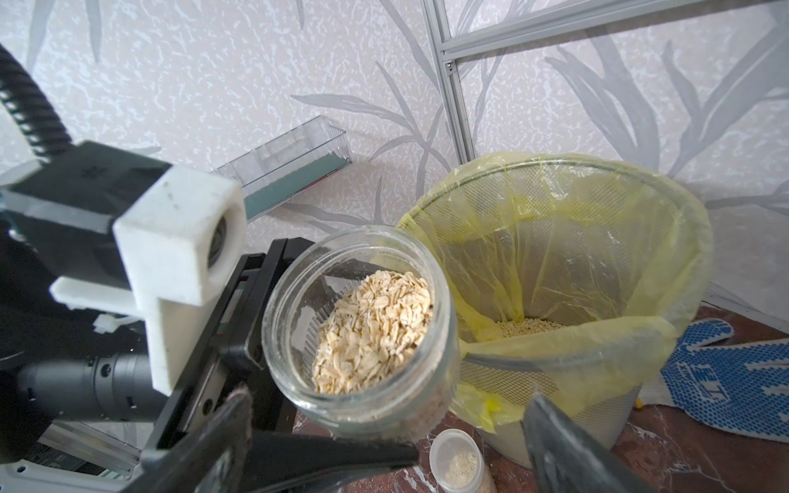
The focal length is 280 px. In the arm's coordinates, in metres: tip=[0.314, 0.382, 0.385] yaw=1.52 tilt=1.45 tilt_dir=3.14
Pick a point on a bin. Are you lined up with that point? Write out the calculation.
Bin: pixel (555, 164)
Spot straight below the gripper: (386, 406)
Error right in the picture ≈ 0.178 m
Error up in the picture ≈ 0.267 m
Picture right, in the arm's axes = (cos(yaw), sin(yaw)) = (cos(1.52), sin(1.52)) = (0.051, 0.999)
Picture up, in the arm's axes = (-sin(yaw), cos(yaw)) = (-0.999, 0.051)
Move = error right × picture right + error up × picture up = 0.178 × (0.051, 0.999) + 0.267 × (-0.999, 0.051) = (-0.258, 0.191) m
New position = tip + move = (0.314, 0.382) + (-0.258, 0.191) = (0.056, 0.573) m
Length of the move = √((-0.258)² + 0.191²) = 0.321 m
Lined up (within 0.02 m)? 0.321 ≥ 0.02, so no
